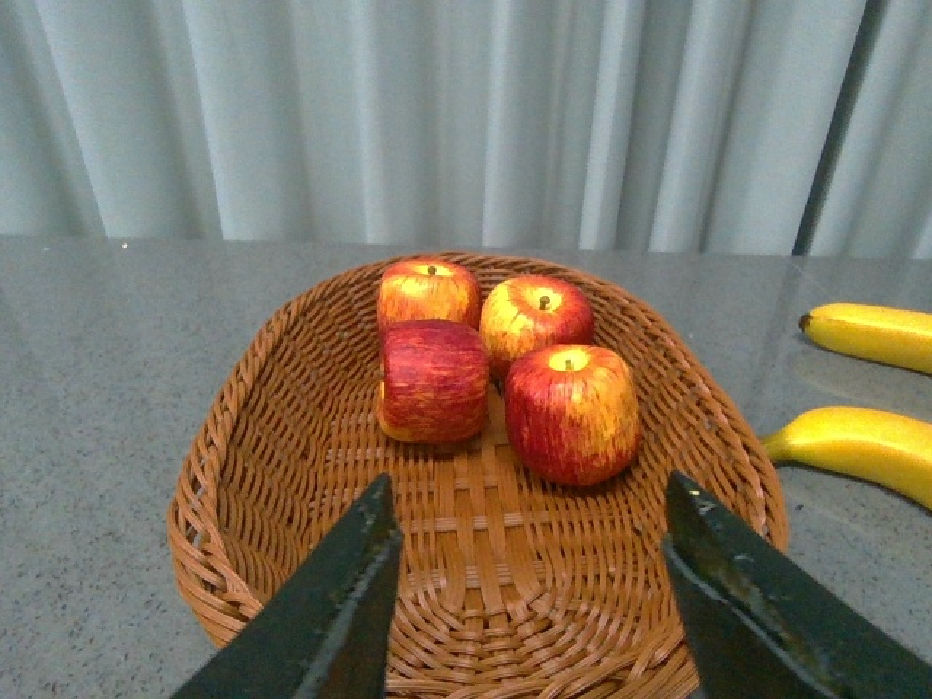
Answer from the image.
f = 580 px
> remaining end effector advance to the banana at (878, 334)?
301 millimetres
> Q: lateral offset of the banana at (878, 334) from the end effector's fingertips.
right by 299 millimetres
